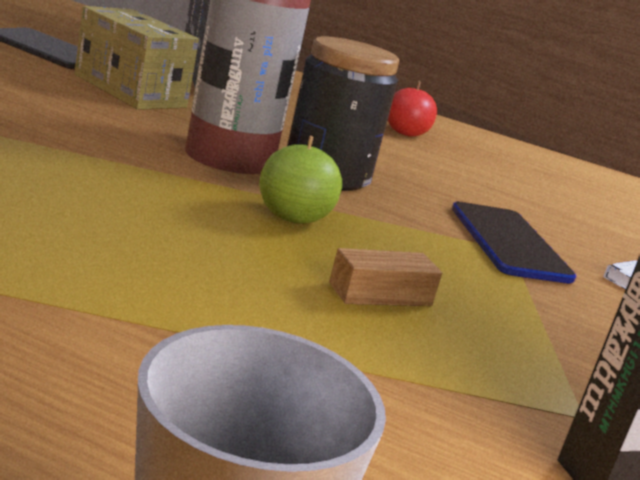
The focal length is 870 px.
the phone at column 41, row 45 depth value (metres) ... 1.038
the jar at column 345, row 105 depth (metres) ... 0.781
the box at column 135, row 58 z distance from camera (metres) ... 0.902
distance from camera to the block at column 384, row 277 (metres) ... 0.601
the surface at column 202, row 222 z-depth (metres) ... 0.675
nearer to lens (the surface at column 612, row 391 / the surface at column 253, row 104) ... surface at column 612, row 391
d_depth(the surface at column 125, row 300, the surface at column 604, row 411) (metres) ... 0.088
